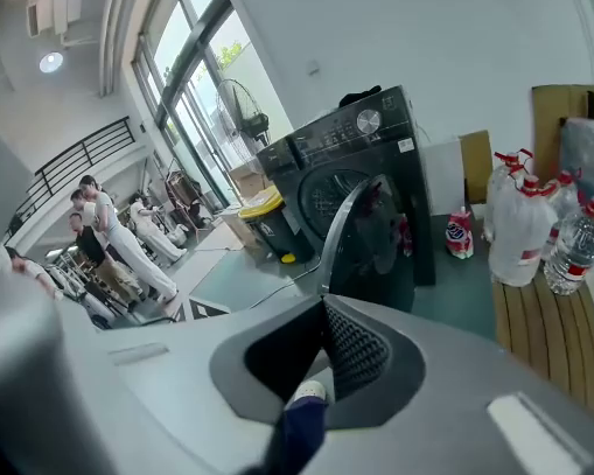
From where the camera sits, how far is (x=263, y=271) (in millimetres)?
1567

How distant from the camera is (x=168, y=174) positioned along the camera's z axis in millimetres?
3320

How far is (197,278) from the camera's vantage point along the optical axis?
213.5 centimetres

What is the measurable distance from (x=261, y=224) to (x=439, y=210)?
1235mm

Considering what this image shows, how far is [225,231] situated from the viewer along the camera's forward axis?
2.90 metres

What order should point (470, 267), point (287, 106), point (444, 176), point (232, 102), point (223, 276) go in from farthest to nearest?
point (223, 276) > point (287, 106) > point (232, 102) > point (444, 176) > point (470, 267)

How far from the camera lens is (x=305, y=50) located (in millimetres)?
831

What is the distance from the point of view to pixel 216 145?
8.276 feet

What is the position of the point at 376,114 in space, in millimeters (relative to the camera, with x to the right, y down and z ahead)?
(200, -315, 358)

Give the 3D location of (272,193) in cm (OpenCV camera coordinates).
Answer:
(-17.6, -30.6, 121.0)

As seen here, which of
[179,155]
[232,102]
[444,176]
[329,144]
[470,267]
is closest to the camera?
[329,144]

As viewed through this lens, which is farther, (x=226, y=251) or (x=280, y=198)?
(x=226, y=251)

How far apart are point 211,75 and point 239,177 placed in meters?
1.49

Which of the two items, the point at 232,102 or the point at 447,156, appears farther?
the point at 232,102

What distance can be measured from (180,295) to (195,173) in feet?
8.84

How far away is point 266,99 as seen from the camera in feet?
5.17

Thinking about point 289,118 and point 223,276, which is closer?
point 289,118

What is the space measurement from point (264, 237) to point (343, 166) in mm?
957

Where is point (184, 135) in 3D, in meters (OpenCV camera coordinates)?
(-2.215, -1.838, 2.813)

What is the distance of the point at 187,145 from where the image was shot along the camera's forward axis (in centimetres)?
289.4

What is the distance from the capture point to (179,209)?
366.8cm

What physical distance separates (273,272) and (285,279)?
0.18m

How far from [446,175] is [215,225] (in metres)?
3.64
